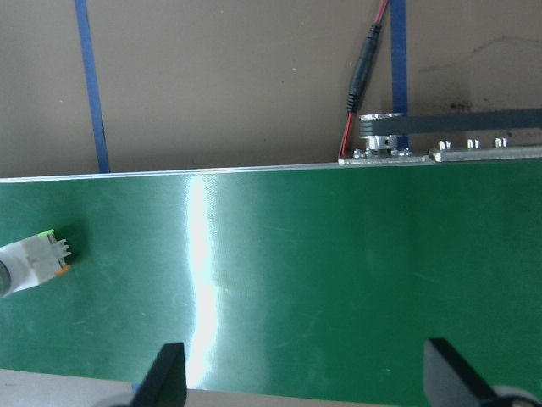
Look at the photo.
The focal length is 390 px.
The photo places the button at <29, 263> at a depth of 24.9 centimeters.
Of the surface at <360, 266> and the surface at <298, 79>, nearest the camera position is the surface at <360, 266>.
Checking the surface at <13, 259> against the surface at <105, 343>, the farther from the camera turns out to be the surface at <105, 343>.
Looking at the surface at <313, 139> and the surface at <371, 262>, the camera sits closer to the surface at <371, 262>.
